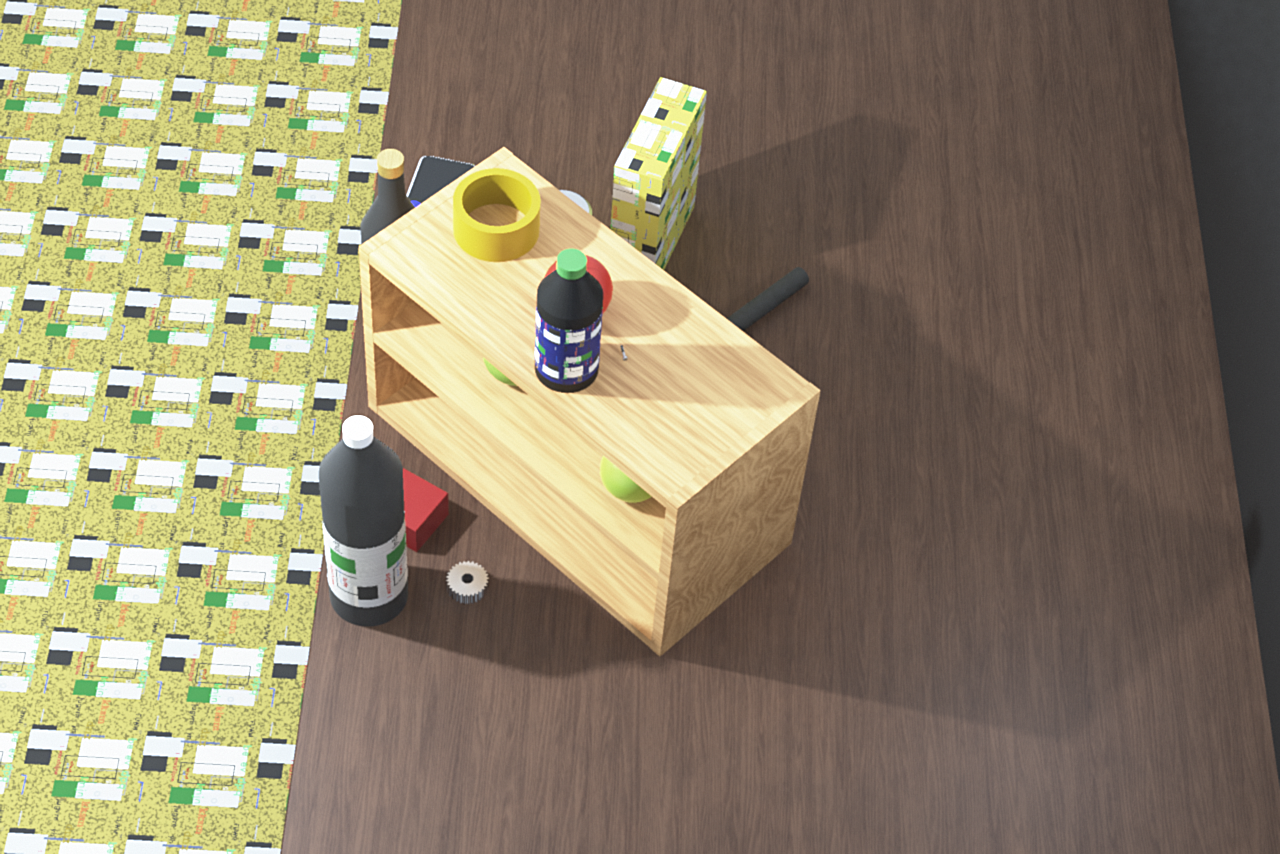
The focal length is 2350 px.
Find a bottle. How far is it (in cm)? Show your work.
Location: (364, 526)
Edges: (323, 523), (404, 519)
Size in pixels = sqrt((404 - 323)**2 + (523 - 519)**2) = 81 px
Real size ~ 8.5 cm
Distance from the camera = focal length * real size / size in pixels = 2350 * 8.5 / 81 = 246.6 cm
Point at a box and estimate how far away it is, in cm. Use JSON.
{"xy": [659, 171], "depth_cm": 276.6}
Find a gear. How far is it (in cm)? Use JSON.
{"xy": [464, 576], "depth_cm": 264.6}
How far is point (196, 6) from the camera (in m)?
4.448
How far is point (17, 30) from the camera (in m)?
4.383
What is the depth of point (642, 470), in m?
2.408
